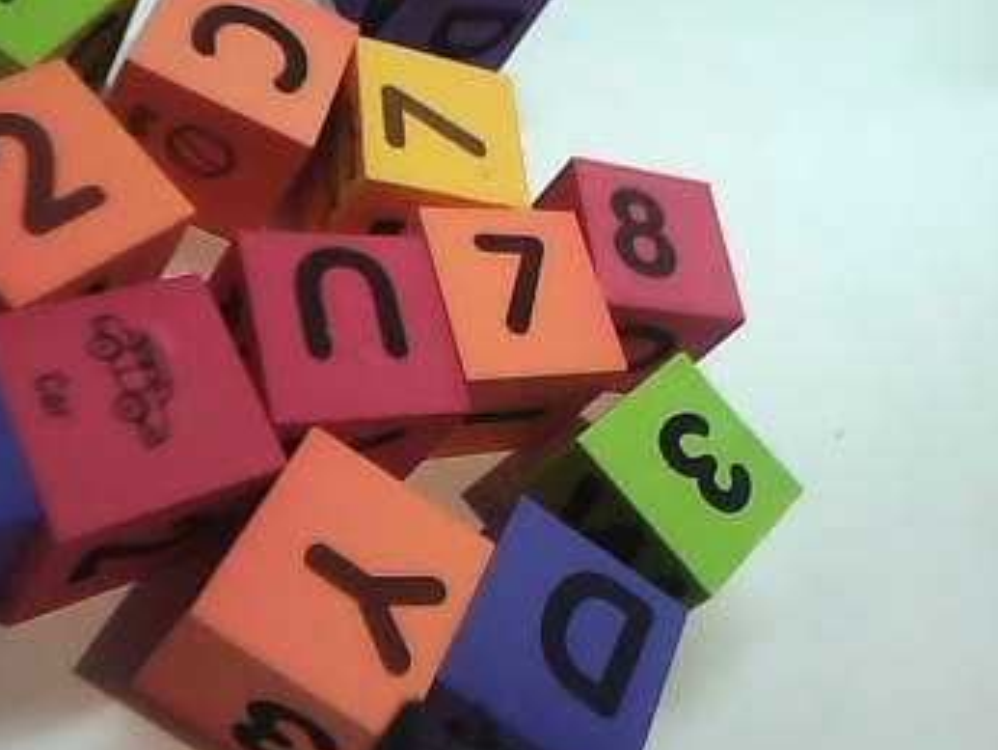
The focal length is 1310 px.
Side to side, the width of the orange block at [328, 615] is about 48 millimetres.
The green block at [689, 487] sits 335 millimetres from the camera.
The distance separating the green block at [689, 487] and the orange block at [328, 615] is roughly 105 millimetres.
